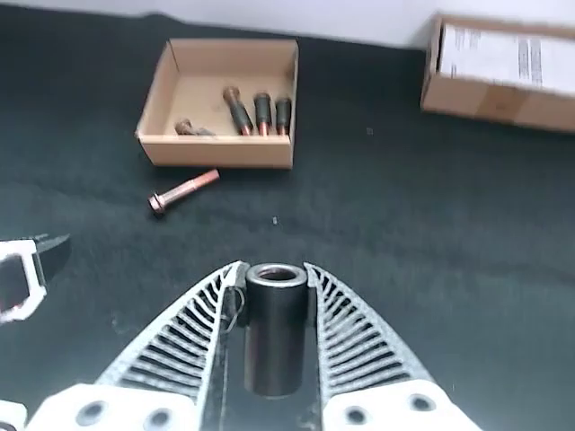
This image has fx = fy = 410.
> the upright black sleeve near (277,337) how wide
Give it in millimeters.
I'd put it at 18 mm.
> What's the physical length of the upright black sleeve near (277,337)? Give it in millimeters.
That's around 41 mm.
> So how far is the box near (216,151) from the bolt near (184,191)? Give it in millimeters.
Estimated: 53 mm.
